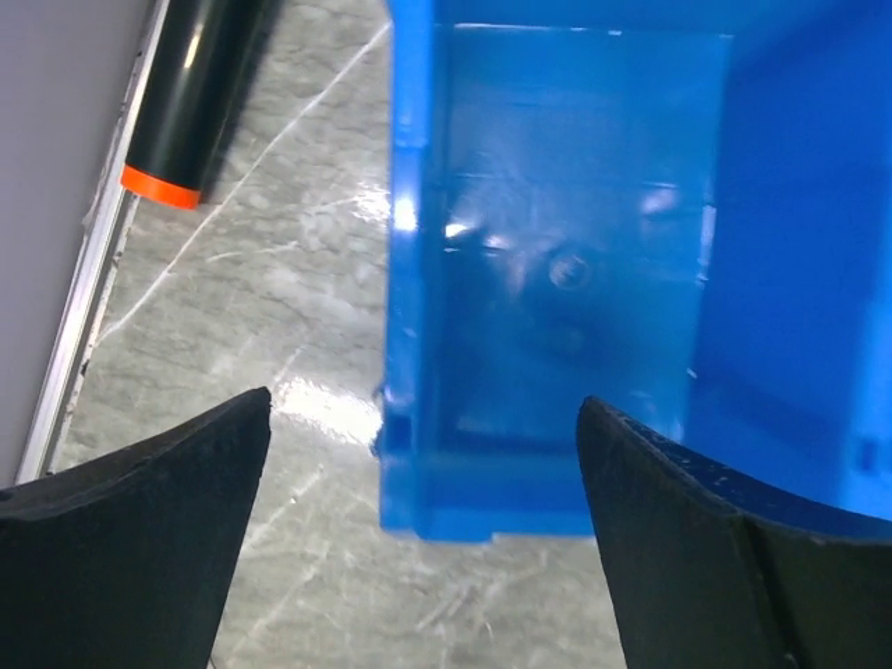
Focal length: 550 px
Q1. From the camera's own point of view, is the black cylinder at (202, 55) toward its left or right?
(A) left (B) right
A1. (A) left

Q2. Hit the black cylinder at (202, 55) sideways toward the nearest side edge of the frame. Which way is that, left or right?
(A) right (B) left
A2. (B) left

